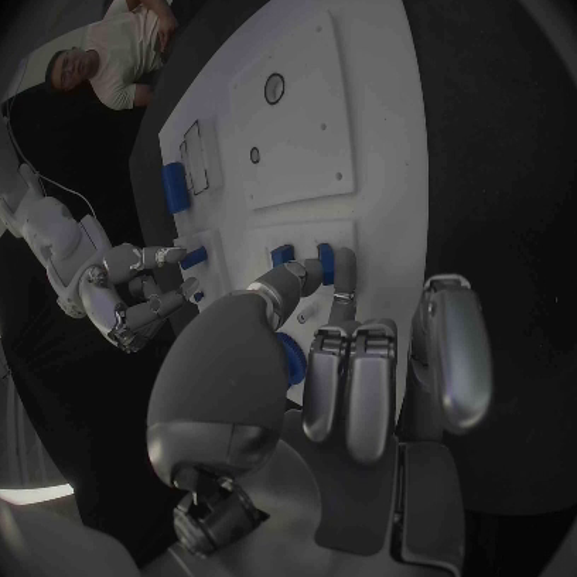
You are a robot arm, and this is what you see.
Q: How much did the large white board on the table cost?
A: The photo can't tell us what the board cost.
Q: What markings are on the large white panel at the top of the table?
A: It has two dark ring-shaped outlines, one bigger than the other, and a few small dots.
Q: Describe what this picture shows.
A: A wide, distorted view past a grey robotic hand shows a white table with flat boards and blue pieces, another robotic hand at the left, and a person in a light shirt in the background.
Q: What depth would a depth sensor at the camera report for pixel column 383, row 235?
A: 123mm
Q: For this image, determine the depth of the small blue peg @ column 327, row 262.
A: 138mm
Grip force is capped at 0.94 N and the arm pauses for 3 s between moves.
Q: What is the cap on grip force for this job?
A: The grip force is capped at 0.94 N.
